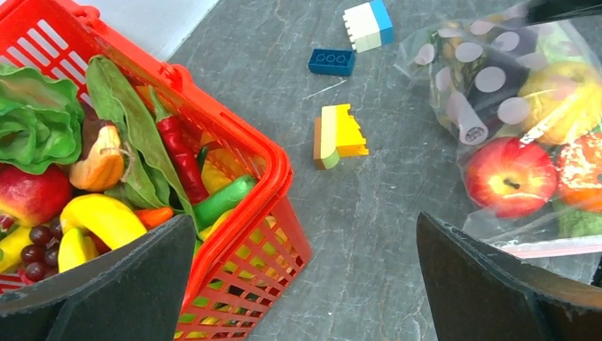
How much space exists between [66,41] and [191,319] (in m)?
0.42

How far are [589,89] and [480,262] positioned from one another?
0.32 m

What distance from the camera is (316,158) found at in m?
0.49

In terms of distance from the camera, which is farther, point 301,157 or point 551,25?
point 301,157

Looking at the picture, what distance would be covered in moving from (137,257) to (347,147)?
1.338 ft

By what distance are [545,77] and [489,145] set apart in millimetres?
75

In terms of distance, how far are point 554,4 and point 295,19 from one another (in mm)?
514

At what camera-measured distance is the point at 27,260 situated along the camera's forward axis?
0.41m

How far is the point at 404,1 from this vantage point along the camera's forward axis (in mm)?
606

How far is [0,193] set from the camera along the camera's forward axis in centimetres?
38.8

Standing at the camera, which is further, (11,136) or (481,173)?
(11,136)

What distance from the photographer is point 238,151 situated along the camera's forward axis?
1.006 ft

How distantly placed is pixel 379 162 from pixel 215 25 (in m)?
0.42

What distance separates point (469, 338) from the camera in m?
0.10

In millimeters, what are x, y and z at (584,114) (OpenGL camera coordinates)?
(244, 48, -321)

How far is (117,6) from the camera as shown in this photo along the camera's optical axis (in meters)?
0.62

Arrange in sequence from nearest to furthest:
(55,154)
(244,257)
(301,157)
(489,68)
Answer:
(244,257), (489,68), (55,154), (301,157)

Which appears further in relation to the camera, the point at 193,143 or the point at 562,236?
the point at 193,143

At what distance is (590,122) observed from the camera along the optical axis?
0.32 metres

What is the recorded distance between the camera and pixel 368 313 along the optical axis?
0.42m

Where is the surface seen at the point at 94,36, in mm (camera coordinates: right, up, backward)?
(-221, 143, -413)

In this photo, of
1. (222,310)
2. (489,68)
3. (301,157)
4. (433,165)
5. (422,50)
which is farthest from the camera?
(301,157)

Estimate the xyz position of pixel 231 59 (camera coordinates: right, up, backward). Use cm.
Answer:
(-11.7, 18.8, -65.6)
